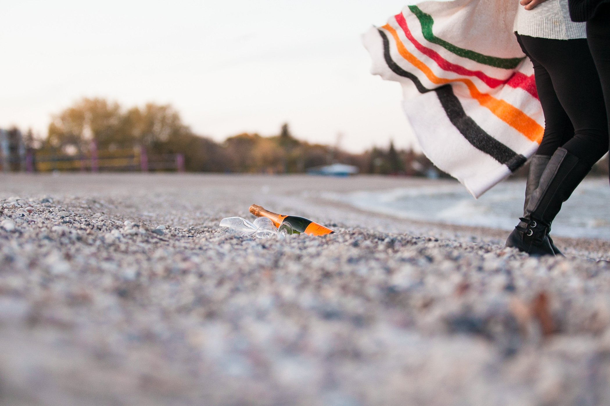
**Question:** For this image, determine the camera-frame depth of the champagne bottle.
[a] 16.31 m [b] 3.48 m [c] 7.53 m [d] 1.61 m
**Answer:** d

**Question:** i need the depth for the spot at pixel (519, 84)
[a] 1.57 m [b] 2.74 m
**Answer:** a

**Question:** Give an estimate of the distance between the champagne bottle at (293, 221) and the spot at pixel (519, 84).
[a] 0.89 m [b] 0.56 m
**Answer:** a

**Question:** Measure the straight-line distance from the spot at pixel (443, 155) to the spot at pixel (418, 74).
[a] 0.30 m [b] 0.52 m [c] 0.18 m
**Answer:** a

